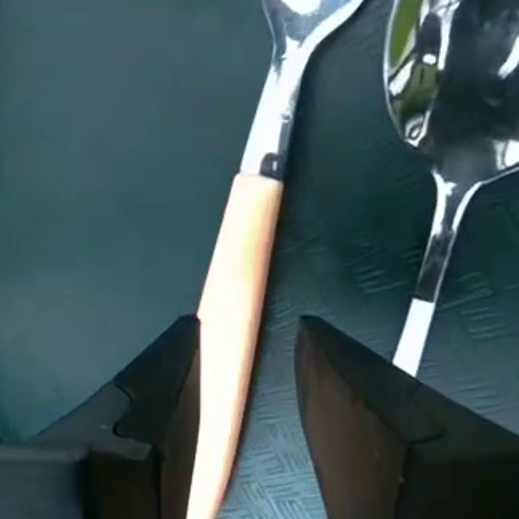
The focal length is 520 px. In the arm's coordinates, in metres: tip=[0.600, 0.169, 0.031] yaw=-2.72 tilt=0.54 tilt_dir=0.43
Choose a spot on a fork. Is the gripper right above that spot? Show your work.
Fork: at (231, 287)
Spot straight below the gripper: (262, 318)
Error right in the picture ≈ -0.007 m
Error up in the picture ≈ 0.006 m
Picture right, in the arm's axes = (cos(yaw), sin(yaw)) = (cos(-2.72), sin(-2.72)) = (-0.912, -0.409)
Picture up, in the arm's axes = (-sin(yaw), cos(yaw)) = (0.409, -0.912)
Move = error right · picture right + error up · picture up = -0.007 · (-0.912, -0.409) + 0.006 · (0.409, -0.912) = (0.009, -0.003) m
Target = tip + move = (0.600, 0.169) + (0.009, -0.003) = (0.609, 0.166) m
Length of the move = √(0.009² + (-0.003)²) = 0.009 m
Lined up (within 0.02 m)? 0.009 < 0.02, so yes
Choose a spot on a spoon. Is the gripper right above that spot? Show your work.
Spoon: at (505, 40)
Spot straight below the gripper: (262, 318)
Error right in the picture ≈ 0.037 m
Error up in the picture ≈ 0.059 m
Picture right, in the arm's axes = (cos(yaw), sin(yaw)) = (cos(-2.72), sin(-2.72)) = (-0.912, -0.409)
Picture up, in the arm's axes = (-sin(yaw), cos(yaw)) = (0.409, -0.912)
Move = error right · picture right + error up · picture up = 0.037 · (-0.912, -0.409) + 0.059 · (0.409, -0.912) = (-0.010, -0.069) m
Target = tip + move = (0.600, 0.169) + (-0.010, -0.069) = (0.590, 0.100) m
Length of the move = √((-0.010)² + (-0.069)²) = 0.070 m
Lined up (within 0.02 m)? 0.070 ≥ 0.02, so no
